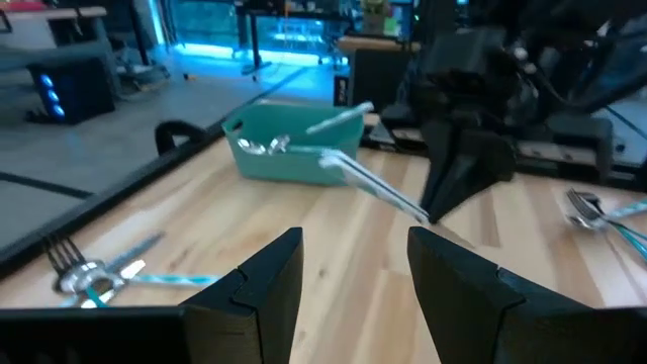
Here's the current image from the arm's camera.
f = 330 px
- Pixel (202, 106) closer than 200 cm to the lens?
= No
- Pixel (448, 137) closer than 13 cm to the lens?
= No
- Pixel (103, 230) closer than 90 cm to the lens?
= Yes
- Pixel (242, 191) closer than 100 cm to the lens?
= Yes
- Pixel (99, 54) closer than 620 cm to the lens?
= Yes
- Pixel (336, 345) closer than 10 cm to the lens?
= No
